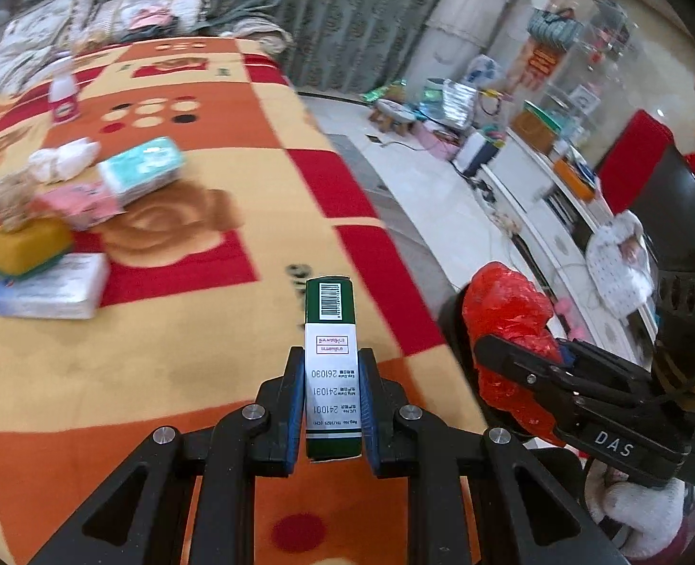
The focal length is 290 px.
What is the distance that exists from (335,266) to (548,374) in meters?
0.180

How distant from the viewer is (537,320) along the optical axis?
139 mm

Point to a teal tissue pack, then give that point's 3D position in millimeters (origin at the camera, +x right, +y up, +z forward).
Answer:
(143, 168), at (-180, 103, 203)

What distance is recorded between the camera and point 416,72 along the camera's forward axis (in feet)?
5.900

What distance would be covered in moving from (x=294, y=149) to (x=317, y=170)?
4.9 centimetres

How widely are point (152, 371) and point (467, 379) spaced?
245mm

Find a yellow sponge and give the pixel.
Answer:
(19, 247)

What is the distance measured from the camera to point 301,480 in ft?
0.475

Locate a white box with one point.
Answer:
(48, 290)

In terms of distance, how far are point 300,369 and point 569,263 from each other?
1.649m

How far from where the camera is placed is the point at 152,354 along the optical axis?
0.503 ft

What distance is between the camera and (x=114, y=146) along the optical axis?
237 mm

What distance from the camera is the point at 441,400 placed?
8.20 inches

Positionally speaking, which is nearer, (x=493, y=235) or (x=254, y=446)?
(x=254, y=446)

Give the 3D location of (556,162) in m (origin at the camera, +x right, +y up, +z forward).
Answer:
(1.118, 0.635, 1.175)

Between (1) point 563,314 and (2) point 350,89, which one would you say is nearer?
(1) point 563,314

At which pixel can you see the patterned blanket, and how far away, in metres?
(191,338), 0.170 metres

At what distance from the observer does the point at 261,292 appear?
209 millimetres

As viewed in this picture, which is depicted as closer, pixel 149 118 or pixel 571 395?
pixel 571 395

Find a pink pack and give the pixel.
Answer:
[81, 204]

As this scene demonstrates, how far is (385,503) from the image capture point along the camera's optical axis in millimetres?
150

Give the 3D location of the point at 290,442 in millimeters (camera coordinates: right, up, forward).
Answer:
(-15, -43, 70)

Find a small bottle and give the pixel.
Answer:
(63,97)
